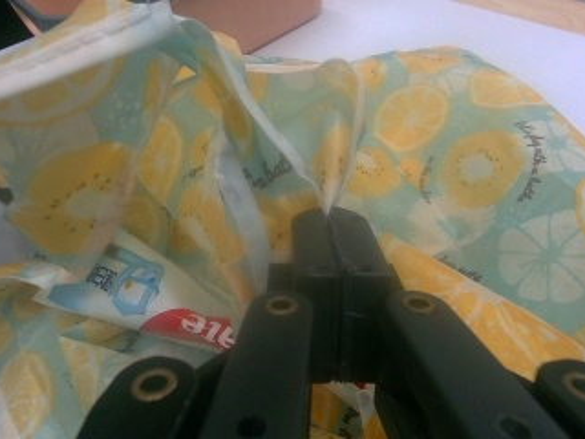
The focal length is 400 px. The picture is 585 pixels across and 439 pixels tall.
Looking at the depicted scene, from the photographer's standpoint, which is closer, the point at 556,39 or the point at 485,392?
the point at 485,392

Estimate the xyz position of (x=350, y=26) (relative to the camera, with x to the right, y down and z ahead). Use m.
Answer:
(0.054, -0.181, 0.372)

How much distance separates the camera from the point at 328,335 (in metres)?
0.077

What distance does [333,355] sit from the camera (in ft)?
0.253

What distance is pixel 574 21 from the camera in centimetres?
35.3

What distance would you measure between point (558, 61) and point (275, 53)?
22.7 centimetres

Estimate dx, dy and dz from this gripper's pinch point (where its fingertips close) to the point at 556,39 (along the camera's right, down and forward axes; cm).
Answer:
(20.4, -15.1, 20.5)

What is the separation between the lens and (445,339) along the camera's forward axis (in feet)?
0.201

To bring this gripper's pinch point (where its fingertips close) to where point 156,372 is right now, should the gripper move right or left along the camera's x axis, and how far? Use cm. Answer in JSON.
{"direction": "left", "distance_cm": 2.8}

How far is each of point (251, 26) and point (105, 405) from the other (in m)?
0.360

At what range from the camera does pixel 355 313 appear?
0.076 m

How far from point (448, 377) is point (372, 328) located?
23 millimetres

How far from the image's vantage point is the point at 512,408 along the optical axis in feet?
0.160

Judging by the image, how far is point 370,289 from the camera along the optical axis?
0.077 metres

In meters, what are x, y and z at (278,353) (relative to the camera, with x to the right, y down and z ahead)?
(-0.002, 0.020, 0.058)

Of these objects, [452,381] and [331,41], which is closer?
[452,381]

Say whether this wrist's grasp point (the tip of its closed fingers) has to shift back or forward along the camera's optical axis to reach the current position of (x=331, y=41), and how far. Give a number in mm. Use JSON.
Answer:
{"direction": "forward", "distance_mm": 248}

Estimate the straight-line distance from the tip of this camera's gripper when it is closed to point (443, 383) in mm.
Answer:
63

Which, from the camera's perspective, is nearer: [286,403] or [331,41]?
[286,403]

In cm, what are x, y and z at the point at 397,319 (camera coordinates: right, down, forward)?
(1.7, 1.6, 6.6)

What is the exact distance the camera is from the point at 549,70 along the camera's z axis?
29.0cm

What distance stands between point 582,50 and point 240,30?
273 mm

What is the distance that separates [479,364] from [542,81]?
29.8cm

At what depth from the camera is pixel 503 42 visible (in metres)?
0.322
